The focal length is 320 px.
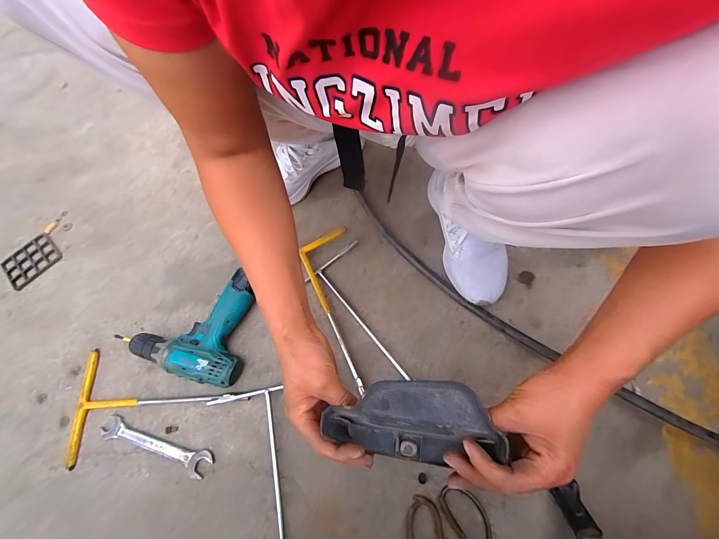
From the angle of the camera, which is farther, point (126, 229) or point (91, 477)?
point (126, 229)

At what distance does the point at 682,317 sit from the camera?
0.789ft

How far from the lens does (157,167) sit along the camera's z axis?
70.2cm

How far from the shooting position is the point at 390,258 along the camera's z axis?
1.910 feet

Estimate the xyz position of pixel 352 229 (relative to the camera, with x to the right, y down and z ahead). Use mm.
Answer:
(-14, -77, 611)

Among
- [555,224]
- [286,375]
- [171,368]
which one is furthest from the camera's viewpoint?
[171,368]

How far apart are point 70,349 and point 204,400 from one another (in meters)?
0.27

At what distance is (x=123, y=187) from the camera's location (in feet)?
2.24

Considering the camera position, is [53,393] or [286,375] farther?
[53,393]

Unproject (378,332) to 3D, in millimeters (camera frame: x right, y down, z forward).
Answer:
(31, 107, 536)

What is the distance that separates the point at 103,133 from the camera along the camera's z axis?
75.0cm

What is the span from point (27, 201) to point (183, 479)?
2.201 feet

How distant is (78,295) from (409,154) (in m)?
0.69

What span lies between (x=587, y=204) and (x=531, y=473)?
20.0cm

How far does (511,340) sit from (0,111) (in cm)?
128.0

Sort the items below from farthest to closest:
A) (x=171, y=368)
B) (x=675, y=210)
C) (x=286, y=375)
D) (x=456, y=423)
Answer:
(x=171, y=368) → (x=286, y=375) → (x=456, y=423) → (x=675, y=210)

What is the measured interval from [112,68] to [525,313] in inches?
24.31

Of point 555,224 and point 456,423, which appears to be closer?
point 555,224

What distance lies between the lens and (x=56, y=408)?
1.694ft

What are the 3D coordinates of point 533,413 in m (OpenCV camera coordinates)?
(0.144, 0.119, 0.263)

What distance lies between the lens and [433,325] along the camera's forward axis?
0.54 meters

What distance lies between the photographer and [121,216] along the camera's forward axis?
0.65 m

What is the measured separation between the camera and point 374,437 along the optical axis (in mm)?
337
